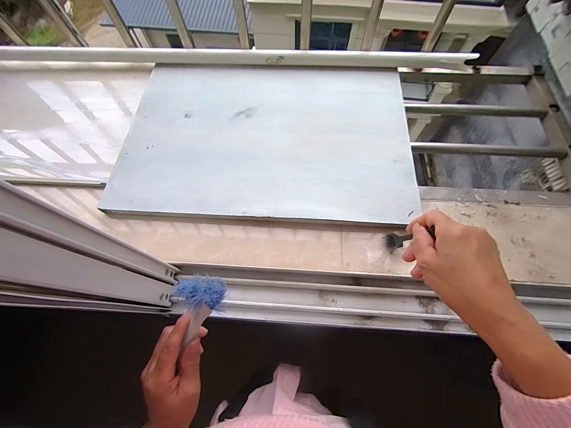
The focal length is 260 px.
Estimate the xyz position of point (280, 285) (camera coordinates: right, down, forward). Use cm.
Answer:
(-0.6, 10.3, 36.9)

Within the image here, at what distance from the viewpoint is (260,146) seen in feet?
1.400

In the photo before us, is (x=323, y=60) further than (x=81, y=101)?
No

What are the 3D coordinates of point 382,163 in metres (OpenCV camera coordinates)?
(0.155, -0.080, 0.412)

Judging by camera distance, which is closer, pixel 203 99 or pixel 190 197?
pixel 190 197

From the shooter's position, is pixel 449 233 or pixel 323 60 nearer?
pixel 449 233

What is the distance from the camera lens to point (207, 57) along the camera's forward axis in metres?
0.485

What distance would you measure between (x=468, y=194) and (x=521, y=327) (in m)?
0.261

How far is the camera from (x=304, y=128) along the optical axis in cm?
44.1

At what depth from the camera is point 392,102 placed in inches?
17.99

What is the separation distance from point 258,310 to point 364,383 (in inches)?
35.96

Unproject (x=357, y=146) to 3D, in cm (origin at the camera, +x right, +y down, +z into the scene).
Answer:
(11.9, -11.1, 42.4)

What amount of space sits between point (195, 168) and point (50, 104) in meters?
0.510

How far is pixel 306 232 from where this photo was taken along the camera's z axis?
383 mm

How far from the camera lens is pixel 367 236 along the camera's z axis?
0.378m

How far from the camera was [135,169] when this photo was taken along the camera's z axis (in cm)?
41.3

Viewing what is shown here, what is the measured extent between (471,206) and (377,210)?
153mm

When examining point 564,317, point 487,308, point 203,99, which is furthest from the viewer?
point 203,99

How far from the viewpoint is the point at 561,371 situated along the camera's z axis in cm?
18.8

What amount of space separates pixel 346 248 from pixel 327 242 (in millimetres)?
29

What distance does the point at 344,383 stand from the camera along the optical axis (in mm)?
1057

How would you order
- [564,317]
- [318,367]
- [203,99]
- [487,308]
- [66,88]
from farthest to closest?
[318,367] → [66,88] → [203,99] → [564,317] → [487,308]

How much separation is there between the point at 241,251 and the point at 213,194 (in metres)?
0.099
